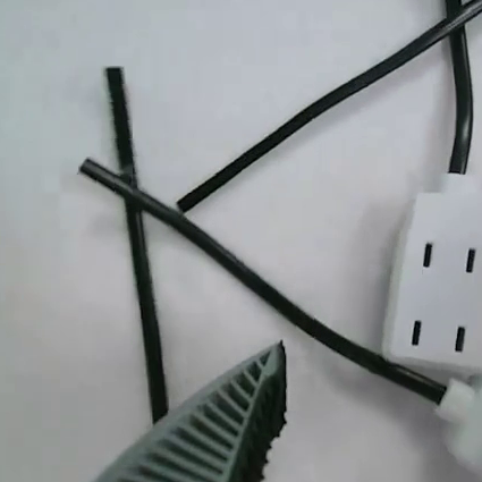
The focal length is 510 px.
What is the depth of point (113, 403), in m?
0.155
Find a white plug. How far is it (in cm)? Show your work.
Pixel: (441, 281)
Opposite edges: (432, 370), (451, 173)
Size in pixels = sqrt((451 - 432)^2 + (370 - 173)^2) = 198 px
Real size: about 5.3 cm
Depth = focal length * real size / size in pixels = 510 * 5.3 / 198 = 13.7 cm
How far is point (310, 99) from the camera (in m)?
0.147
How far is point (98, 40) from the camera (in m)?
0.150
